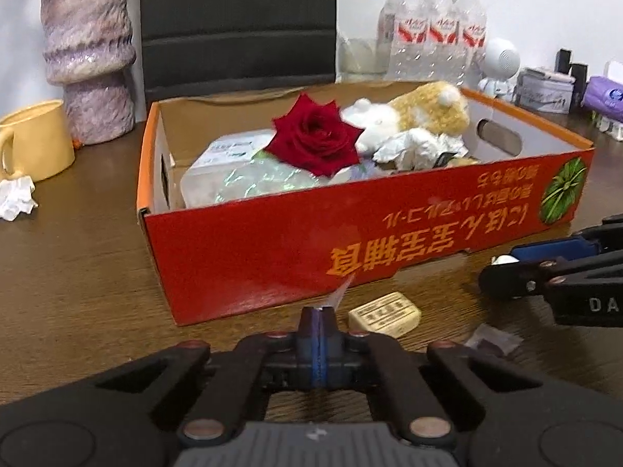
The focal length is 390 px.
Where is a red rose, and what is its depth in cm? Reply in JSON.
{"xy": [313, 139], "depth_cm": 23.2}
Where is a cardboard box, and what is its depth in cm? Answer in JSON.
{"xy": [230, 258], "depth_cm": 18.0}
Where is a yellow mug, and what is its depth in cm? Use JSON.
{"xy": [31, 144], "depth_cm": 33.7}
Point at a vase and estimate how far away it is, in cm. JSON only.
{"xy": [88, 32], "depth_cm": 37.2}
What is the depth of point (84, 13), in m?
0.36
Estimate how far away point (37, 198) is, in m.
0.33
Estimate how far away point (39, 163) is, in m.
0.35
